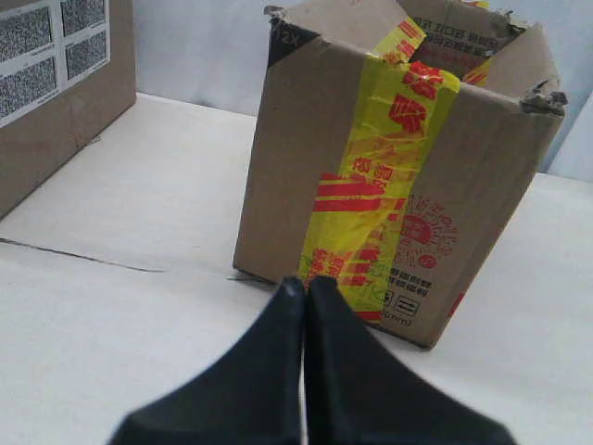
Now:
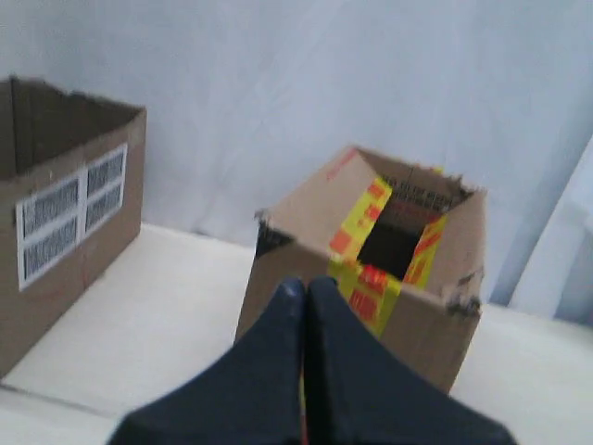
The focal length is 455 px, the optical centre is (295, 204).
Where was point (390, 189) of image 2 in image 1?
[424, 31]
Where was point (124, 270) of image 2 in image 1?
[121, 137]
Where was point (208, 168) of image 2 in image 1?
[207, 23]
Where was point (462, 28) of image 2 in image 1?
out of view
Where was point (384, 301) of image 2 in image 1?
[436, 104]
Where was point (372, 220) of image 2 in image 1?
[406, 54]
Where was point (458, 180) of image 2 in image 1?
[507, 14]
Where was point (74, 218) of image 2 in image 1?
[51, 58]
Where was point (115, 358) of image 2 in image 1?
[115, 217]
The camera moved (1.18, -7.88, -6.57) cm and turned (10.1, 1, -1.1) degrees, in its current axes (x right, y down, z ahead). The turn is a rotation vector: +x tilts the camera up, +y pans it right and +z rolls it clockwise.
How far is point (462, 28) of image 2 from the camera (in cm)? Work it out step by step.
Same point in image 1: out of view, so can't triangulate
Depth by eye ≈ 61.7 cm
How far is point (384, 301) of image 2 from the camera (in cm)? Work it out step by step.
Same point in image 1: (436, 104)
Lens distortion: small
With the camera's turn undone = (436, 104) rotated by (-10.1, -1, 1.1) degrees = (425, 189)
Disparity in y = 189 − 301 = -112 px
Pixels from centre = 189 − 204 = -15 px
Depth = (focal length × move down − pixels from centre × move ahead) ÷ disparity = (455 × (-7.88) − (-15) × (-6.57)) ÷ (-112) = (-3585.4 − 98.55) ÷ (-112) = -3683.95 ÷ (-112) = 32.9 cm
